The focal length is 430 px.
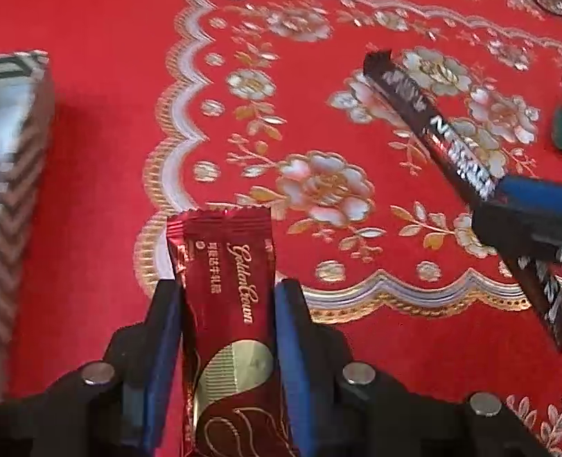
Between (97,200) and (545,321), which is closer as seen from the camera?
(545,321)

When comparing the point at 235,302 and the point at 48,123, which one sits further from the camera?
the point at 48,123

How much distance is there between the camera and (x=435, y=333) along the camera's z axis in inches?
7.07

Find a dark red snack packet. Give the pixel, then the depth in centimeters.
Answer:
[233, 350], 11.3 centimeters

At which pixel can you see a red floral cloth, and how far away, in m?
(108, 93), 0.221 m

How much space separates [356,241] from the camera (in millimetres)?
197

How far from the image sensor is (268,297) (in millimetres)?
124

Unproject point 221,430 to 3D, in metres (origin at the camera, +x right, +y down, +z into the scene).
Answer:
(-0.014, 0.054, 0.104)

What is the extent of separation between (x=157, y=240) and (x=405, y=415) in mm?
136

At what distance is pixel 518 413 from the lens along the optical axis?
0.164 meters

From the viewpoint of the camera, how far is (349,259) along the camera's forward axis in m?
0.192

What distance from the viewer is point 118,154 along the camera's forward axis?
0.201m

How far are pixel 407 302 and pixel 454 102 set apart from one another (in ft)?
0.513

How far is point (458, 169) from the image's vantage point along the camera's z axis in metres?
0.154

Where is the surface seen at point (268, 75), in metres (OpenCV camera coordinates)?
(-0.006, -0.093, 0.247)

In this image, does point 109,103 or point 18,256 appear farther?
point 109,103

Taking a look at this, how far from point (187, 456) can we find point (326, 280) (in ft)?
0.334

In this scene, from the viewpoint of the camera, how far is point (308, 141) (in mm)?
224

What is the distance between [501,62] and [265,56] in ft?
0.694
